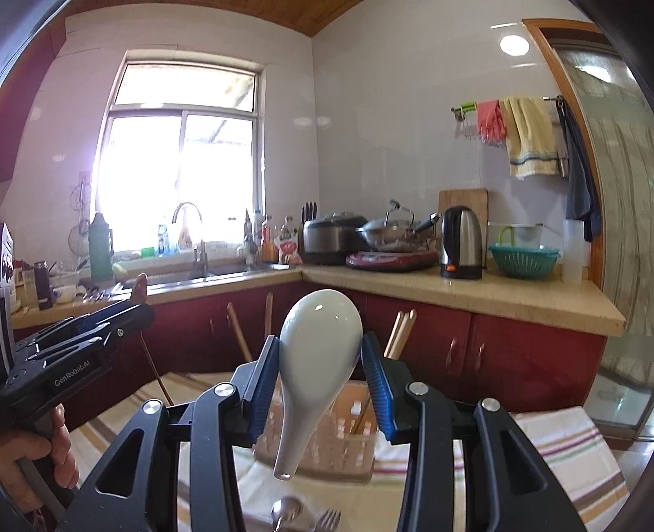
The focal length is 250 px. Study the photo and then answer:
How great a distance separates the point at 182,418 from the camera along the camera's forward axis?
0.063 meters

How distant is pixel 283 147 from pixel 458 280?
1.455m

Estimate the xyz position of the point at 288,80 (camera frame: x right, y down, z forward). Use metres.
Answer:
(-0.240, -1.567, 1.496)

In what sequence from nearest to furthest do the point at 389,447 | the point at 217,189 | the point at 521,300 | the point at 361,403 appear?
the point at 361,403, the point at 389,447, the point at 521,300, the point at 217,189

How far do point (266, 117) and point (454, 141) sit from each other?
123.3cm

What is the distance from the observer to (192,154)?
1.292 meters

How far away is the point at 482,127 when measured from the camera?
0.705 meters

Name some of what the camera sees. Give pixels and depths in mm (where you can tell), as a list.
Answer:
- white ceramic spoon [317, 360]: 106 mm
- metal spoon [286, 510]
- striped tablecloth [564, 442]

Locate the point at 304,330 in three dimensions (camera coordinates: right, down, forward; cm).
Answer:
(-0.7, 2.3, 11.2)

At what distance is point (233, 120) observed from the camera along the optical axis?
142.3 cm

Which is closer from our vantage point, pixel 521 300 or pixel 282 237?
pixel 521 300

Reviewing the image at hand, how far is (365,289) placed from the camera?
0.781 meters

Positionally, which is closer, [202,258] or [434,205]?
[434,205]

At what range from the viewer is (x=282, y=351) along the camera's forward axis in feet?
0.357

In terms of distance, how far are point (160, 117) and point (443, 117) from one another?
1665mm

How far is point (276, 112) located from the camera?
1.490 meters

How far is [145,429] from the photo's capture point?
51 mm

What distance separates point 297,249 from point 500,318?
1037 mm
